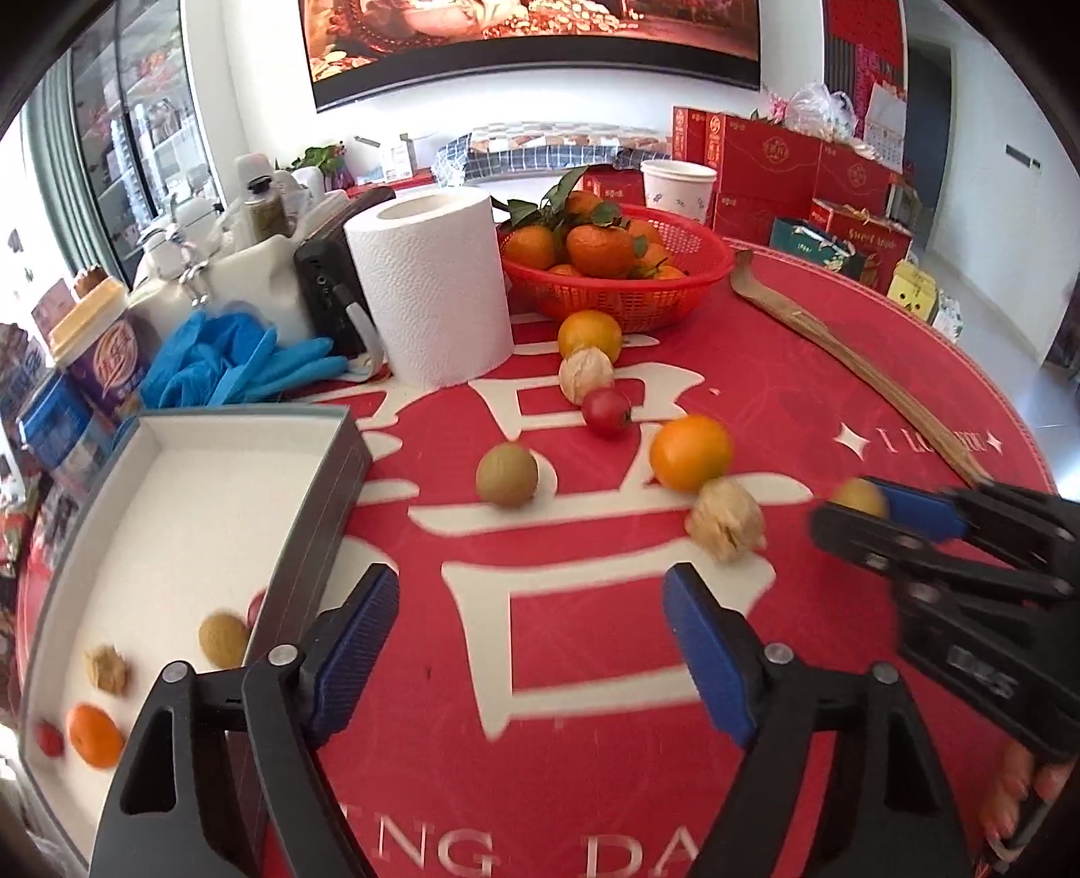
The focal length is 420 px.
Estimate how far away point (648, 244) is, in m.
0.257
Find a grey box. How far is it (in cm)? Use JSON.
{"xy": [325, 487], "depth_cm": 15.2}
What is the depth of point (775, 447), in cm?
18.7
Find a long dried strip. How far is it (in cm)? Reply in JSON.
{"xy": [858, 365], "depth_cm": 21.5}
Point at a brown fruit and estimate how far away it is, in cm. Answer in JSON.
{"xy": [223, 635], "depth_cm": 11.7}
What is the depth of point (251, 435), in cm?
19.8
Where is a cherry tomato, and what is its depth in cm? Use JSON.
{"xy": [606, 412], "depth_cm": 18.6}
